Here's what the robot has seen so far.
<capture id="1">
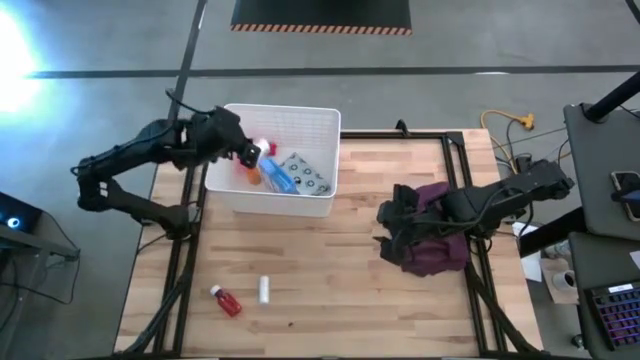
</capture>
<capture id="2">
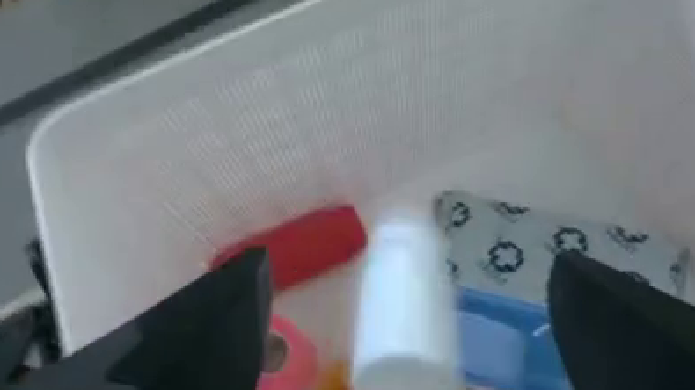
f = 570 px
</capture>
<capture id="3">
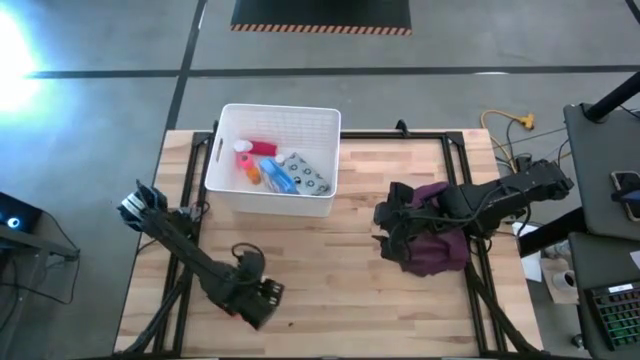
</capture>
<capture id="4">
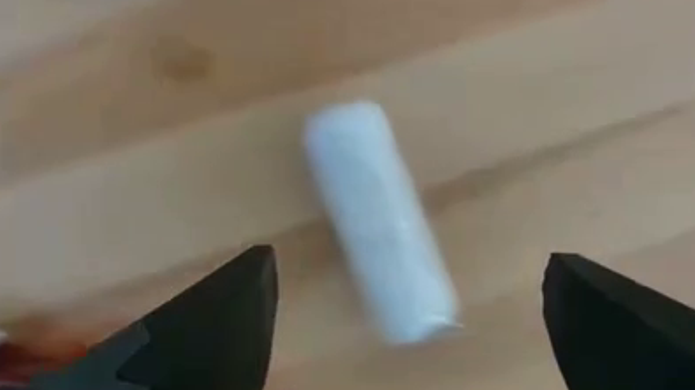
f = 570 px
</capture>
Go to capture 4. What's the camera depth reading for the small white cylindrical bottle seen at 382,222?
7.4 inches
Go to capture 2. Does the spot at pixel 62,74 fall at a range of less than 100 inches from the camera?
yes
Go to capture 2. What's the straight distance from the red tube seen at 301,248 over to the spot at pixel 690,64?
11.1 inches
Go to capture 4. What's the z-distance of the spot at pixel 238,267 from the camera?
3.8 inches
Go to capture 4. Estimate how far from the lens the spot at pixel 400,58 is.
7.8 inches
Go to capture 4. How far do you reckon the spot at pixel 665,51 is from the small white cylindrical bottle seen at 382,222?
4.8 inches
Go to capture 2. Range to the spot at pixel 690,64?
13.2 inches
